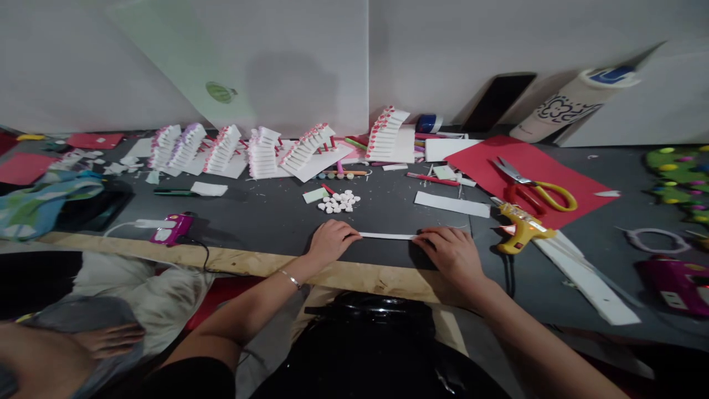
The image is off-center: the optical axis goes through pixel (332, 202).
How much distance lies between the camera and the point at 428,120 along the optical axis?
48.1 centimetres

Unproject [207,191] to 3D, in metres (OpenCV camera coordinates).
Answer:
(-0.343, -0.040, 0.476)

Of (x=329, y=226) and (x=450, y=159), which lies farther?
(x=450, y=159)

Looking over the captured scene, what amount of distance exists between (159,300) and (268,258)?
1.527 feet

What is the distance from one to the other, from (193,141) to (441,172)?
74.1cm

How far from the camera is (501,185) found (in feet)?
1.351

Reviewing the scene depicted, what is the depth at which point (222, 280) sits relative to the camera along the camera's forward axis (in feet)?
2.657

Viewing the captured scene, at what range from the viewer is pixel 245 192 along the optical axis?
19.77 inches

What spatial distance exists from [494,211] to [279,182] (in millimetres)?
539

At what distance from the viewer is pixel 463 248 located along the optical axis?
0.307 metres

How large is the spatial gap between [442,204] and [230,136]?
626 millimetres

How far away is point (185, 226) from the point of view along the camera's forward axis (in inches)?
18.19

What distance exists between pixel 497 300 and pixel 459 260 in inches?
3.25

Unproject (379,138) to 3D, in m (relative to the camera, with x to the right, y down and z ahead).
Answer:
(0.124, -0.227, 0.463)

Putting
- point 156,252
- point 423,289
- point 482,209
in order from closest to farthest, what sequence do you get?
1. point 423,289
2. point 482,209
3. point 156,252

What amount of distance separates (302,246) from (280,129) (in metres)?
0.457

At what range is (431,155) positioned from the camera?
46.9 cm

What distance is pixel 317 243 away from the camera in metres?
0.356

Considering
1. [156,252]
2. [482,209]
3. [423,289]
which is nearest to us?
[423,289]

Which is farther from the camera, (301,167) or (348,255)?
(301,167)

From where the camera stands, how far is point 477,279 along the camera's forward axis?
27.9cm

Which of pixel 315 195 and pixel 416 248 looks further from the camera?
pixel 315 195

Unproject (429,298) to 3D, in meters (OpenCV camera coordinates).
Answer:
(0.186, 0.243, 0.334)
